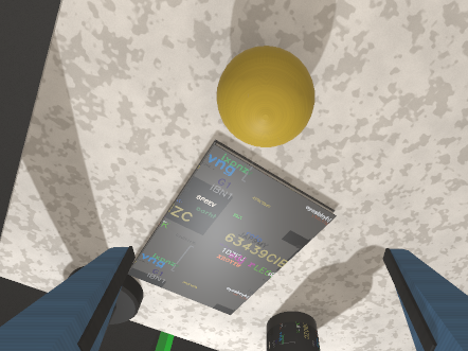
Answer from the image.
how far r the fingers from the book at (229, 231)
Answer: Approximately 9 inches.
left or right of the jaws: point (453, 85)
Answer: Right.
Check the distance from my fingertips to the ball at (265, 97).
Answer: Approximately 5 inches.
